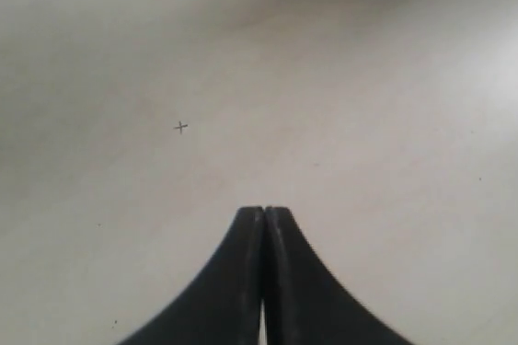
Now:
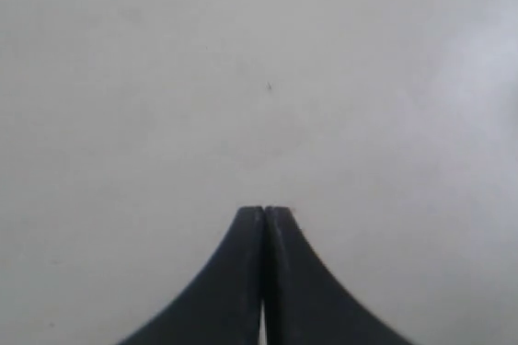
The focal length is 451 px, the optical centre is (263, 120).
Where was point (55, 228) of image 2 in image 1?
out of view
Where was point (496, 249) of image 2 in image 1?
[451, 302]
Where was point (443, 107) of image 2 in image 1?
[399, 129]
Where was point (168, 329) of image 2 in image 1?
on the gripper
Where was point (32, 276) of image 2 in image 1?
out of view
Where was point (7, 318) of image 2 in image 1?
out of view
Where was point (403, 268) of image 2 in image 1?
hidden
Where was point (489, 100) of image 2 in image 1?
[454, 114]
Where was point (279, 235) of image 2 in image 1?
on the gripper
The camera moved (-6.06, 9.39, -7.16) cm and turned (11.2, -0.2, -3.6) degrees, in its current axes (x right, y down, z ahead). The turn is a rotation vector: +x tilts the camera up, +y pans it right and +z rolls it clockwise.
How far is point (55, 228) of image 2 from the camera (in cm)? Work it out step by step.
In image 1: out of view, so can't triangulate
Depth ~ 30.3 cm
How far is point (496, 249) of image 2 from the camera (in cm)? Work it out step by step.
In image 1: (451, 302)
Lens distortion: small
Corrected for the turn = (451, 302) rotated by (-11.2, 0.2, 3.6) degrees = (458, 429)
Parallax in y = 429 - 249 = 180 px
Pixels from centre = 429 - 120 = 309 px
Depth = (focal length * move down - pixels from centre * move ahead) / parallax = (451 * 9.39 - 309 * (-7.16)) / 180 = (4234.89 - (-2212.44)) / 180 = 6447.33 / 180 = 35.8 cm
